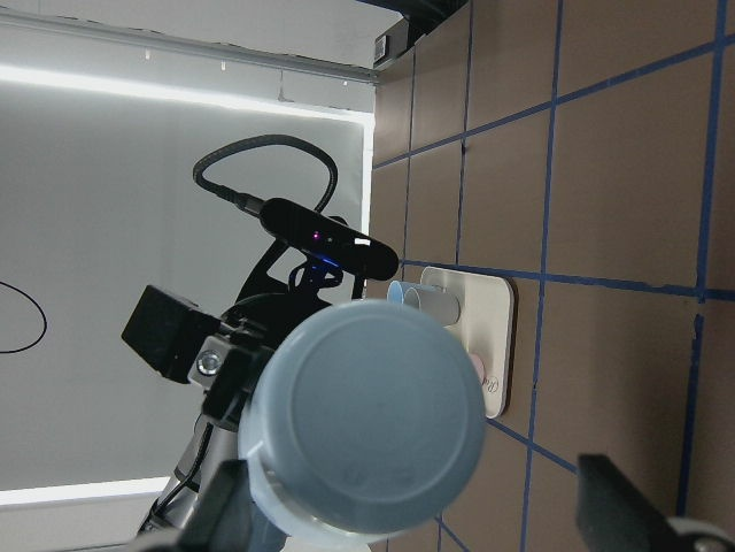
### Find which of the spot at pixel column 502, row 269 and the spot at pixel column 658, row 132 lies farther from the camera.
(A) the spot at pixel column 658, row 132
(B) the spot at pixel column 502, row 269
(B)

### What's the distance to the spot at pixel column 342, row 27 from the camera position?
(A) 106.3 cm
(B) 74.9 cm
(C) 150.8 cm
(C)

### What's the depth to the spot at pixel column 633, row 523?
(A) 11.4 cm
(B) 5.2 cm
(A)

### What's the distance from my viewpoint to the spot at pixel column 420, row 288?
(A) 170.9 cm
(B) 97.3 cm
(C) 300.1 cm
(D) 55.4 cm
(B)

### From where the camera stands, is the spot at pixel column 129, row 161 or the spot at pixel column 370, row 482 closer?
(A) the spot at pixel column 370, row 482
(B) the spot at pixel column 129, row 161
(A)

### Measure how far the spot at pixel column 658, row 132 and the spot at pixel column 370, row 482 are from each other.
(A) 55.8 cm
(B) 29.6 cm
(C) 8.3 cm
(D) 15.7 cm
(A)

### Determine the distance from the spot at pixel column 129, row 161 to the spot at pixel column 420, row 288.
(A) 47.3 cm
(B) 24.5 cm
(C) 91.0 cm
(C)

